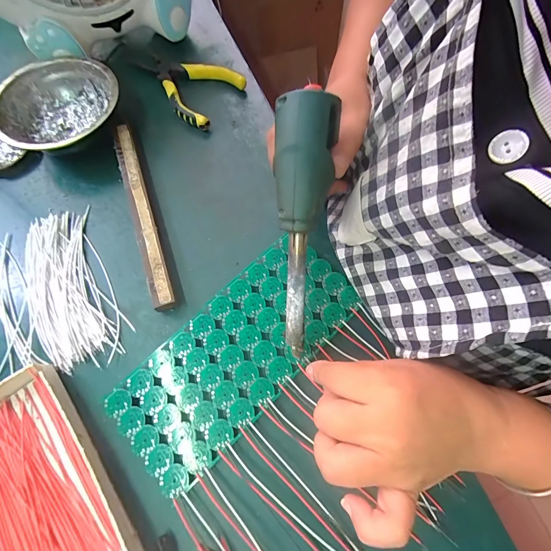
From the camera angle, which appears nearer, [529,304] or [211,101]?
[529,304]

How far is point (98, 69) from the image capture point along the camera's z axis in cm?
32.0

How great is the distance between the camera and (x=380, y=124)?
0.214 m

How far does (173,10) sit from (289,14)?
0.540 meters

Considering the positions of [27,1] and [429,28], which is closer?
[429,28]

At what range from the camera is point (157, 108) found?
0.348m

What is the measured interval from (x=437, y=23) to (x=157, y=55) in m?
0.320

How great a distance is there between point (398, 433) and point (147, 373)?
19.2 centimetres

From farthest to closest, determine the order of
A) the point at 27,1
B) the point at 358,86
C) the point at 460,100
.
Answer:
1. the point at 27,1
2. the point at 358,86
3. the point at 460,100

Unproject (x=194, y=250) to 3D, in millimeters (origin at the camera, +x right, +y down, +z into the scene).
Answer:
(-82, -25, 297)

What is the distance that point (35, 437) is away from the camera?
0.766 feet

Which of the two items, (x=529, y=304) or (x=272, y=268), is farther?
(x=272, y=268)

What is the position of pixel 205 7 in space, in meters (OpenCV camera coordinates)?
(-0.091, -0.345, 0.381)

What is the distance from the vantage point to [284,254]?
279 millimetres

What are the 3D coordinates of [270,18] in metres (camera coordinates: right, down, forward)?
(-0.013, -0.622, 0.716)

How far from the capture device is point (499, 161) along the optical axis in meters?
0.170

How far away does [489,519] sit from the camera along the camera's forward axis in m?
0.210

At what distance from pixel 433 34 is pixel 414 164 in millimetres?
73

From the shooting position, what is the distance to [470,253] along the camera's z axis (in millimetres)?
173

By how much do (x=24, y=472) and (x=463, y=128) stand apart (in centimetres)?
37.2

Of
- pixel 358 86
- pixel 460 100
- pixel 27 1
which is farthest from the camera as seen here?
pixel 27 1

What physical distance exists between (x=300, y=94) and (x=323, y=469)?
0.224 metres

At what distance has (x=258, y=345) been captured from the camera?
252 millimetres
